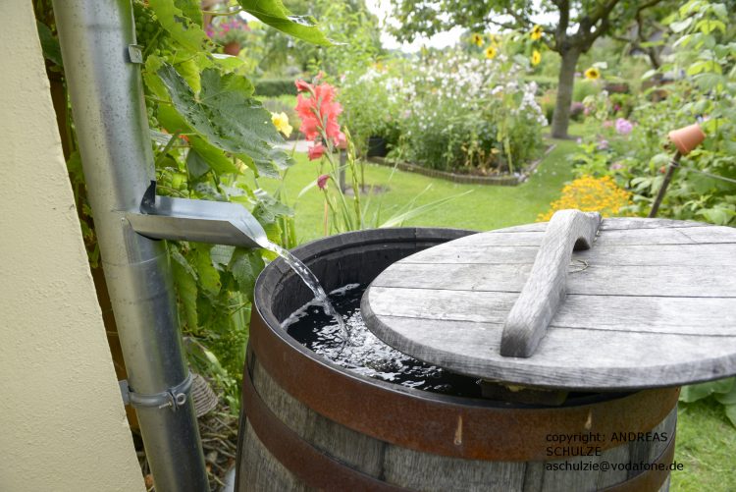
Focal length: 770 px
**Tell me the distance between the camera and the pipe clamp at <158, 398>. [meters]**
1.29 m

